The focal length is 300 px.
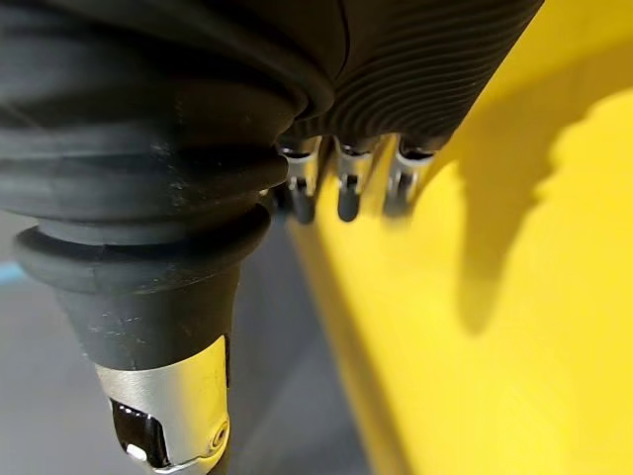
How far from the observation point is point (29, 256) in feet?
0.17

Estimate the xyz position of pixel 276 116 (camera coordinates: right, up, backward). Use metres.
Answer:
(-0.006, 0.026, -0.058)

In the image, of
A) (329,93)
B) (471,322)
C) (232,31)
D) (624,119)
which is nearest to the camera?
(232,31)

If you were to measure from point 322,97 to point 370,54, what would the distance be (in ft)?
0.04

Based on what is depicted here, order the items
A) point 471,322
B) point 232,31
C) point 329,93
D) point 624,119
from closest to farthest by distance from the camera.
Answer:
point 232,31
point 329,93
point 624,119
point 471,322

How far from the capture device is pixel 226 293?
7.0cm

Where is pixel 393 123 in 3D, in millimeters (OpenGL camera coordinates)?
(25, 38, -89)

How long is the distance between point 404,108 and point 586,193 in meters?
0.09

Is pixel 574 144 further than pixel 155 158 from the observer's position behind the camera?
Yes

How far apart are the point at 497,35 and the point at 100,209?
82mm

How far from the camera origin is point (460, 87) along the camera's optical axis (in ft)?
0.25

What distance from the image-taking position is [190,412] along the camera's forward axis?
0.08 metres

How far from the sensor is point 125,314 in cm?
5.9

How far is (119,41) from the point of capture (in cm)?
3.7

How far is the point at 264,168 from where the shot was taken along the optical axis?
60 millimetres

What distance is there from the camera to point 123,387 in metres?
0.07

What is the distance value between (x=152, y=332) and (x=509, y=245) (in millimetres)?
144

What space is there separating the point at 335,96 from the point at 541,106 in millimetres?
112

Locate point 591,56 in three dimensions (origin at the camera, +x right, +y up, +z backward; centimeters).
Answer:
(10.7, 7.4, -11.0)

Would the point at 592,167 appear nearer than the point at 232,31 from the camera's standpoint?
No

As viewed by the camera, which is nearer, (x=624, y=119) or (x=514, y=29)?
(x=514, y=29)

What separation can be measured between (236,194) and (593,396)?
0.15 metres

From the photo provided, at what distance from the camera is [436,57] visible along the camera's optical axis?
0.06 m
